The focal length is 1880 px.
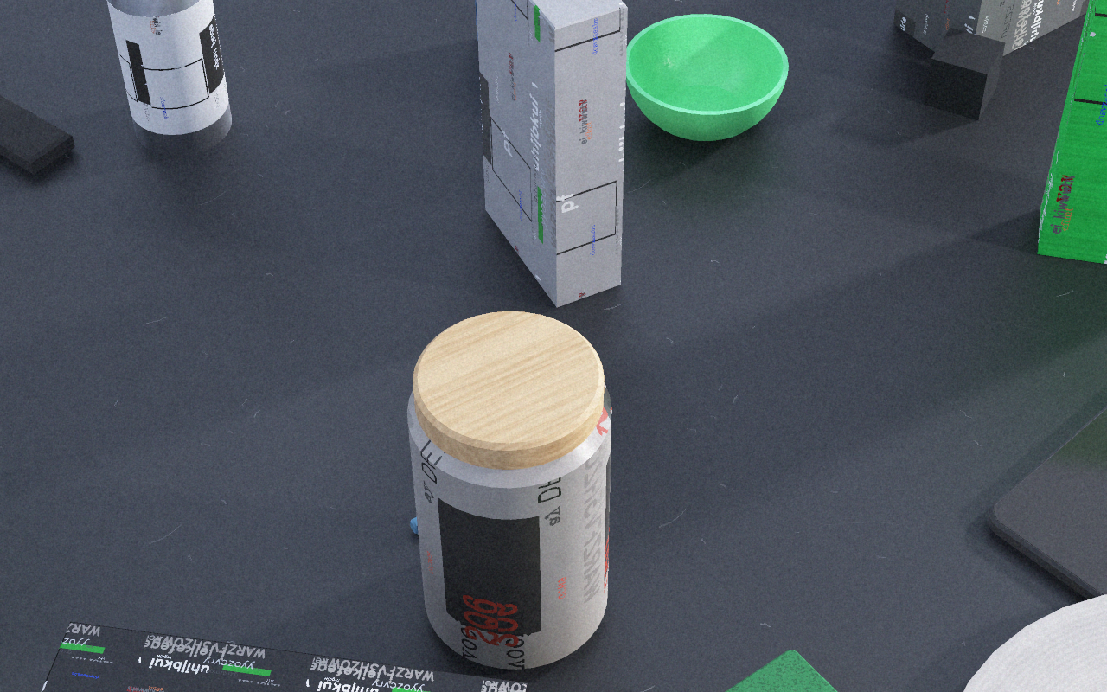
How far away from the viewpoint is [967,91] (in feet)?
3.48

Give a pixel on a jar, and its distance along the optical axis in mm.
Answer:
[512,487], 720 mm

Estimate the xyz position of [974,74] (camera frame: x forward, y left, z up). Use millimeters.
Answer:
(1053, -235, 151)

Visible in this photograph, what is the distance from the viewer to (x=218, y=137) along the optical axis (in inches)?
41.77

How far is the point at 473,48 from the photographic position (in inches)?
44.21

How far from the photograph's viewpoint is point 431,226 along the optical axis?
101.3 cm

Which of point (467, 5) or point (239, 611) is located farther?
point (467, 5)

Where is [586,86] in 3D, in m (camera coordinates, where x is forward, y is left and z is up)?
(0.874, -0.015, 0.121)

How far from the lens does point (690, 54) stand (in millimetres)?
1089

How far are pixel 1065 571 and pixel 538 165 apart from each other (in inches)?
12.30

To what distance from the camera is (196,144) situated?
1053mm

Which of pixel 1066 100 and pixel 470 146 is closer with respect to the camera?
pixel 1066 100

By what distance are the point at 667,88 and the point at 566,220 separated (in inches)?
7.41

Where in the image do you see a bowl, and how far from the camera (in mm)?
[705, 75], 1090 mm

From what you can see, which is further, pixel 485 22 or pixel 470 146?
pixel 470 146

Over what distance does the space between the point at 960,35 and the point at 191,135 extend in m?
0.44

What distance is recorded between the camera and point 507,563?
0.75 meters

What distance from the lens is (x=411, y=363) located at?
94.1cm

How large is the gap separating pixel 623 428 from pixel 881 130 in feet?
0.89
